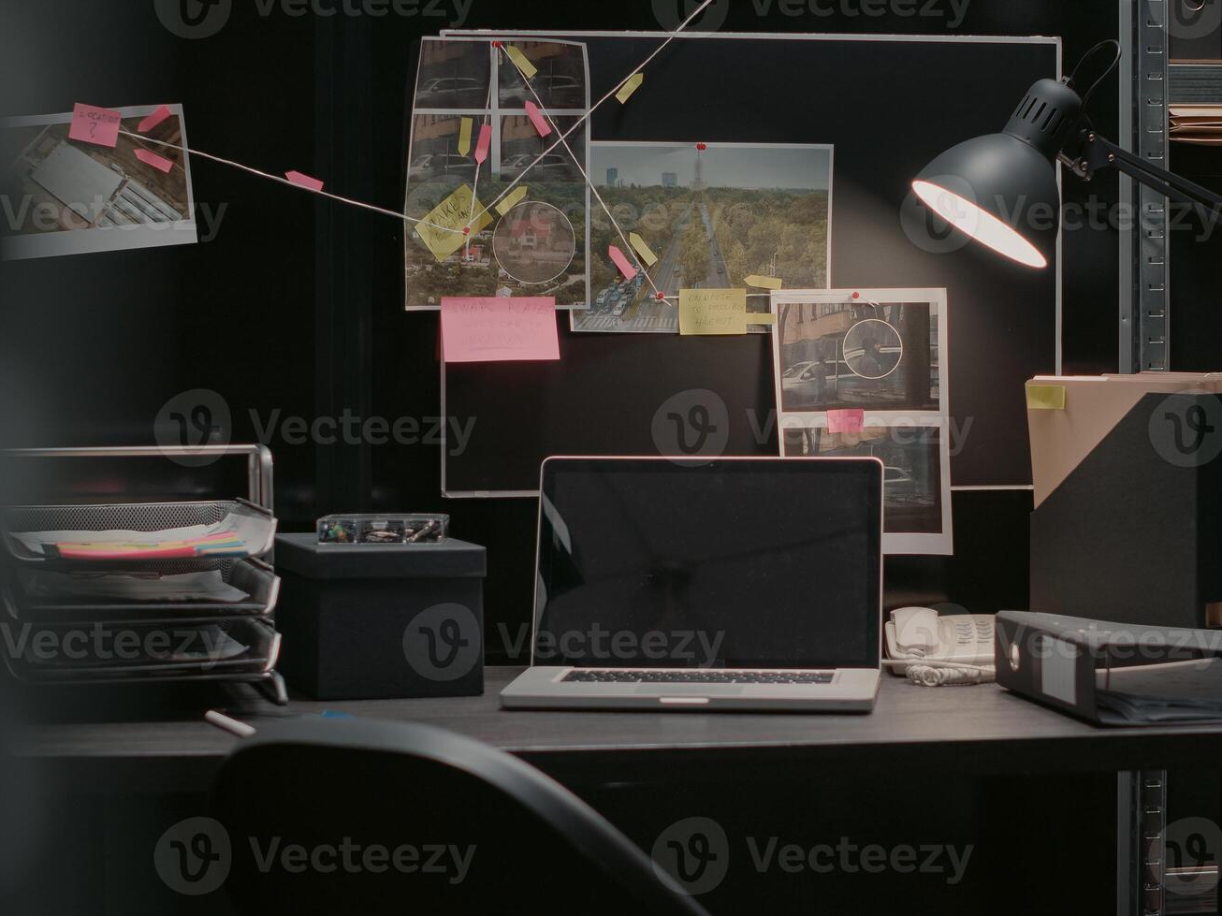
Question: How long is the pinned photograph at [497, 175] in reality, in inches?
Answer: About 11.3in.

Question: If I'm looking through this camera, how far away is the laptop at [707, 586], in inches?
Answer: About 72.7in.

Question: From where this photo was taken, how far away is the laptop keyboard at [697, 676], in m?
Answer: About 1.772m.

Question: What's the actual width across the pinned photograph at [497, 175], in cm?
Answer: About 20.1cm.

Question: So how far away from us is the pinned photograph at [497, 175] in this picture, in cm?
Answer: About 199.7cm.

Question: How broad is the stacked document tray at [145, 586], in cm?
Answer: About 26.3cm.

